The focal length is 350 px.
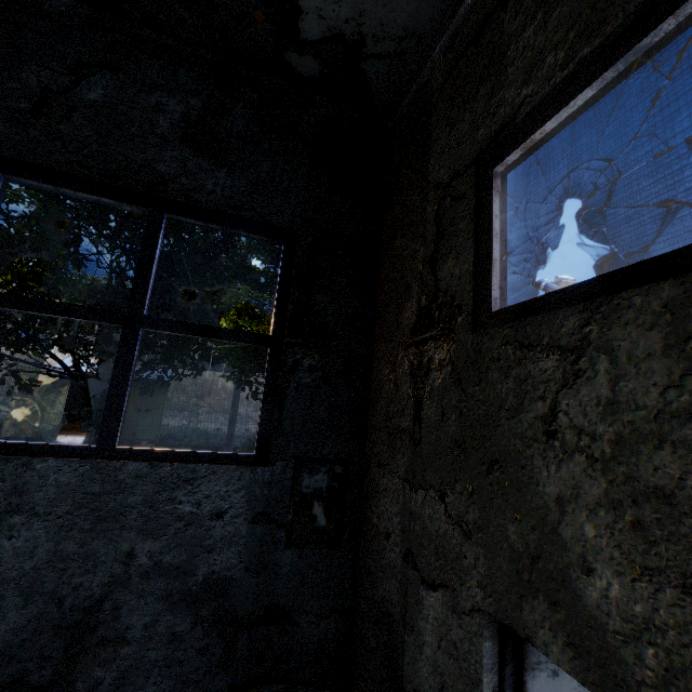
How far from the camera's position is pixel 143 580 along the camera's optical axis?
9.44ft

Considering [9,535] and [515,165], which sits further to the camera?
[9,535]

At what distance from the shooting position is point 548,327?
1.77 meters

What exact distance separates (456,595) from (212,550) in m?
2.12

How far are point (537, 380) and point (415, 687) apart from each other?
88.8 inches

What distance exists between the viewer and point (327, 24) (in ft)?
11.2

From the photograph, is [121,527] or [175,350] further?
[175,350]

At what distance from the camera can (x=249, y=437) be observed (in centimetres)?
2464

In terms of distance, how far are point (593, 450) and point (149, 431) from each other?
2588 centimetres

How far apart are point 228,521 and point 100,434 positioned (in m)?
1.35

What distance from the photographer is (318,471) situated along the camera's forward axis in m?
3.47

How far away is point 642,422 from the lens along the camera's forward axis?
1.31m

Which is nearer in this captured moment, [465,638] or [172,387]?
[465,638]

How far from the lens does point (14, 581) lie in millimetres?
2615

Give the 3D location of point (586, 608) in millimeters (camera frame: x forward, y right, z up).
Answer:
(1400, 974, -1061)

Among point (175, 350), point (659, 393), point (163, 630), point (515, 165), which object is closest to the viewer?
point (659, 393)

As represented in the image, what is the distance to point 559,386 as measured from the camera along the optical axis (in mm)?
1662

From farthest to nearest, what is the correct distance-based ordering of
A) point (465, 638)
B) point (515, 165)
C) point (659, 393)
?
point (515, 165)
point (465, 638)
point (659, 393)

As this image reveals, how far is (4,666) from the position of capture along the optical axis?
2.53m

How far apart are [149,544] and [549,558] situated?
3008 mm

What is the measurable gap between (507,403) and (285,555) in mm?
2577

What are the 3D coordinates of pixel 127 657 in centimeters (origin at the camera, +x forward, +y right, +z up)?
(276, -175, -249)

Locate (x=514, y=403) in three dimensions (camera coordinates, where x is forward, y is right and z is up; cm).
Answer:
(191, 93, -32)
